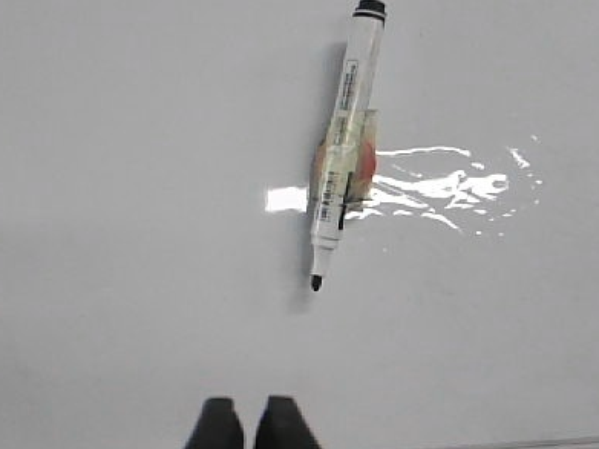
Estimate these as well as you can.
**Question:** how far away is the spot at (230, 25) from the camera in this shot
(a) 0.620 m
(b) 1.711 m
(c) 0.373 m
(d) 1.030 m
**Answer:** (c) 0.373 m

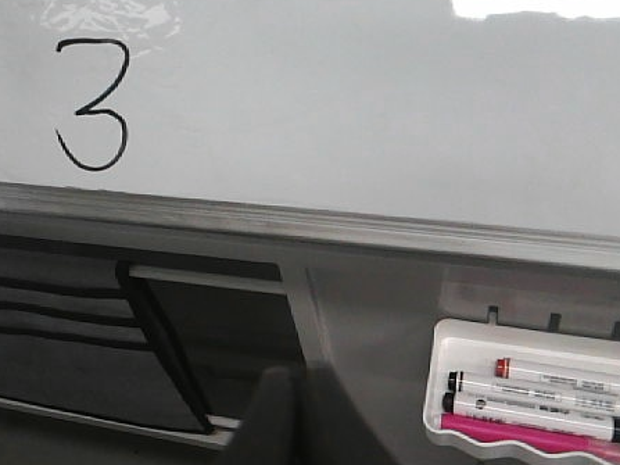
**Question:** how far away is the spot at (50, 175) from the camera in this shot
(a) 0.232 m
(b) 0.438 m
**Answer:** (b) 0.438 m

